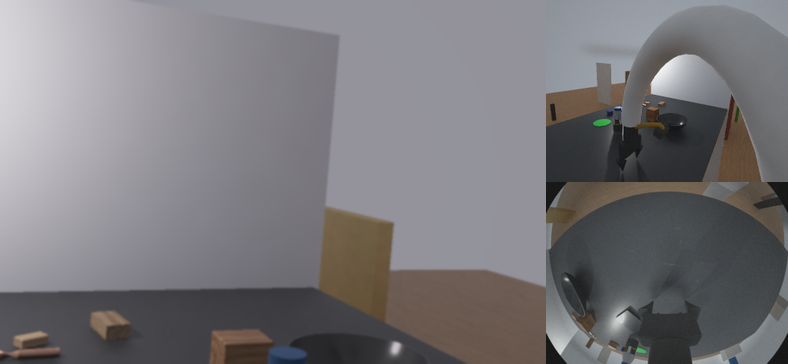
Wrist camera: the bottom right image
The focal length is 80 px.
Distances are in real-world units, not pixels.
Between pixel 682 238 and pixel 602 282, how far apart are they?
21.1cm

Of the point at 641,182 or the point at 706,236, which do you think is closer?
the point at 706,236

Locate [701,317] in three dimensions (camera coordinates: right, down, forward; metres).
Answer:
(0.092, 0.121, 0.192)

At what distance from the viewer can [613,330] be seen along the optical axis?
23.4 cm

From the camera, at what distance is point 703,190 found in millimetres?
631

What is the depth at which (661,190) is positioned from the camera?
664 mm

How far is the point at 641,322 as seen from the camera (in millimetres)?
192

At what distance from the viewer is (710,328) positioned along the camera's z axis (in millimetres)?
211

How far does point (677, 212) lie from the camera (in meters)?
0.121

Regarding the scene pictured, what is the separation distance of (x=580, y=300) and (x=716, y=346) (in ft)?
2.052

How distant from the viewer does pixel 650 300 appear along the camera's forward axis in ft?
0.577

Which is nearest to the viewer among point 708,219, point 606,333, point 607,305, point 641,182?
point 708,219

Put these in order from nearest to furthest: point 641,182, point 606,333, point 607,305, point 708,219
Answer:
point 708,219, point 607,305, point 606,333, point 641,182

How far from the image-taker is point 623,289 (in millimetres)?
170

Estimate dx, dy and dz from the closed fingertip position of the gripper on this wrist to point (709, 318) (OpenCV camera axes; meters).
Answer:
(0.116, 0.068, 0.024)

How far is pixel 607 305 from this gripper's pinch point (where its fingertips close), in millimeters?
184

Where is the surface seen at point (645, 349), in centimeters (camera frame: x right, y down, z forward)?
(-10.6, 36.6, 27.5)

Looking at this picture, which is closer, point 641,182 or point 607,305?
point 607,305

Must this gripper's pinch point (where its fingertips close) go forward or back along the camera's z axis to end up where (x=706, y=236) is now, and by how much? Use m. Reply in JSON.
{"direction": "back", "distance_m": 0.038}

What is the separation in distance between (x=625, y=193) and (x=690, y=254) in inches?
51.11

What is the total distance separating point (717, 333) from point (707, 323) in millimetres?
124

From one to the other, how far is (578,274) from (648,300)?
0.834ft

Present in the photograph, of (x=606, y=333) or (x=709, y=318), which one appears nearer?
(x=709, y=318)

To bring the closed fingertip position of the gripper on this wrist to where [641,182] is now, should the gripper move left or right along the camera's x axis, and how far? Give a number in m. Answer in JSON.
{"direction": "left", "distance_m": 0.338}

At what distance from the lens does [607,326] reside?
230 millimetres

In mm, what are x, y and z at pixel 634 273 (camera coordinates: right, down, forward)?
(-65, 0, 157)

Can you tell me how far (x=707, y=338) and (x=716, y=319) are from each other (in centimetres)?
12.1
